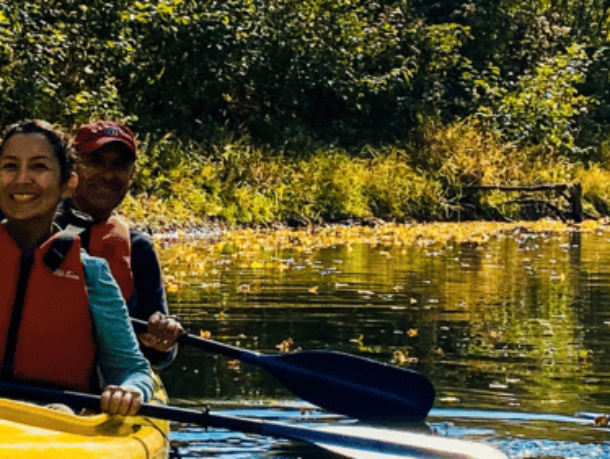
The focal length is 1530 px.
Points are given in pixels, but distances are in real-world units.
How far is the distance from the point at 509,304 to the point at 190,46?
9915 mm

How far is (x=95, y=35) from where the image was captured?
19.8m

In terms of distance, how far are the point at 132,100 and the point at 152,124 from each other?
0.44m

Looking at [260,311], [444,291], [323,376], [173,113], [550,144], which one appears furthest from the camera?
[550,144]

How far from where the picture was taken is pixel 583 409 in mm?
7479

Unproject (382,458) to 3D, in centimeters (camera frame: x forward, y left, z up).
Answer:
(520, -26, -76)

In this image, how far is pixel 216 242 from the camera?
17.5 m

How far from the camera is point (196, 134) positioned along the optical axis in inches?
840

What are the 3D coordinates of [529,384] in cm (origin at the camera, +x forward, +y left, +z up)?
(819, -117, -81)

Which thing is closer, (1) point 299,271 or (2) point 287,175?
(1) point 299,271

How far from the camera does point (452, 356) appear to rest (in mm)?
9194

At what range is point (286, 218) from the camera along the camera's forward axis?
20.4 m

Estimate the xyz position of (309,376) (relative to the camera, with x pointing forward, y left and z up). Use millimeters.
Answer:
(6390, -15, -607)

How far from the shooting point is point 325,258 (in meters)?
16.3

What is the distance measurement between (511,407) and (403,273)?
7267 mm

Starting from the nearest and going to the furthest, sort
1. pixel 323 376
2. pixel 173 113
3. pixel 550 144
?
pixel 323 376, pixel 173 113, pixel 550 144

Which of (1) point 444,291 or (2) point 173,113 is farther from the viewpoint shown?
(2) point 173,113

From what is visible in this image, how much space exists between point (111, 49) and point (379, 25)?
19.7ft

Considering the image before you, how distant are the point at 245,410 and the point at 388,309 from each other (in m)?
4.11

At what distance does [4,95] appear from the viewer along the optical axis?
17.9m

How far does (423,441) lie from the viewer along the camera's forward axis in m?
5.25

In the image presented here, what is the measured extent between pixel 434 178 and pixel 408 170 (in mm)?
410
